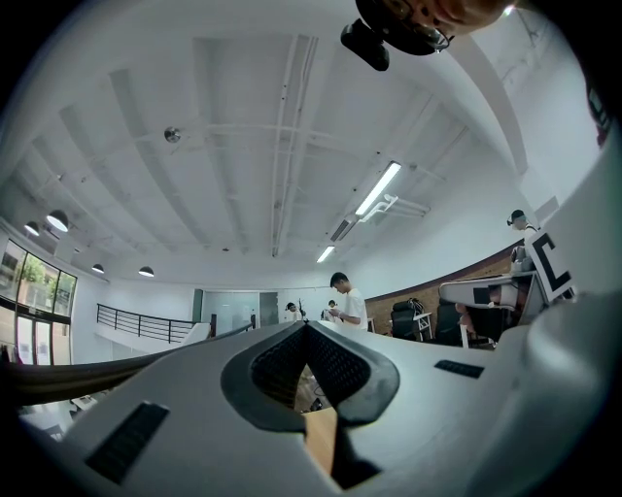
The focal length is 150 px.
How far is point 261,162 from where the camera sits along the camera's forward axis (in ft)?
6.66

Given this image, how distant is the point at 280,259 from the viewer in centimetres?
499.7

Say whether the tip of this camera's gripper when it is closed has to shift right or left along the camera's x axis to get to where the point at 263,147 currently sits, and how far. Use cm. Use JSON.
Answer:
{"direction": "left", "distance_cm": 61.9}

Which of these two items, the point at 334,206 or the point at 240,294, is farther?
the point at 240,294

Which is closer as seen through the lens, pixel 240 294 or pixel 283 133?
pixel 283 133

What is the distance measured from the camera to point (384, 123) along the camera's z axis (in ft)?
4.91

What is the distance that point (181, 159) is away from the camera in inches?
64.75

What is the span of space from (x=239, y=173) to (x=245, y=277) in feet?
10.93

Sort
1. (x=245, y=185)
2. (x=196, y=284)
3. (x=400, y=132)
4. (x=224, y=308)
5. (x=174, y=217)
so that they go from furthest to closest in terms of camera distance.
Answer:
(x=224, y=308), (x=196, y=284), (x=174, y=217), (x=245, y=185), (x=400, y=132)

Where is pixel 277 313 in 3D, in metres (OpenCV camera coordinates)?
(-1.077, 2.363, 5.043)

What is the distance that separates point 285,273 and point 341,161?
381.4cm

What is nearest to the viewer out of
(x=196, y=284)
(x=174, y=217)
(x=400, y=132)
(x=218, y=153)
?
(x=400, y=132)

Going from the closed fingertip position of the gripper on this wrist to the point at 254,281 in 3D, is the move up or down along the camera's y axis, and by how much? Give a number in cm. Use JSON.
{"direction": "down", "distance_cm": 103.6}

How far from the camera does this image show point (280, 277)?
4825 millimetres

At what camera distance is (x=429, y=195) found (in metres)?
2.28

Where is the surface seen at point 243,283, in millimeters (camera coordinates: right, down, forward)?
(-2039, 1140, 4427)

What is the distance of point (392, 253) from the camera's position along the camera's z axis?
331.5 centimetres

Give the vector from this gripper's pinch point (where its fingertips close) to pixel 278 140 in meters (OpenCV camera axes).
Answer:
(-0.376, -1.456, 1.512)

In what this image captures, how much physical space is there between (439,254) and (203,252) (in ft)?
20.46

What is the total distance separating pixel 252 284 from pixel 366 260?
3685mm

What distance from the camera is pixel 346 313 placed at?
151.1cm

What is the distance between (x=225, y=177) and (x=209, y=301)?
174.70 inches

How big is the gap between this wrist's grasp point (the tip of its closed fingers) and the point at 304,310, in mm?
4934

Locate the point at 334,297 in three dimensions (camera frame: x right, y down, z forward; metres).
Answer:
(0.981, 1.737, 4.981)

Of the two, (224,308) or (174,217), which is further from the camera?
(224,308)

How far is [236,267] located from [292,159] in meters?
3.83

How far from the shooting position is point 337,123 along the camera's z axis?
154.5 cm
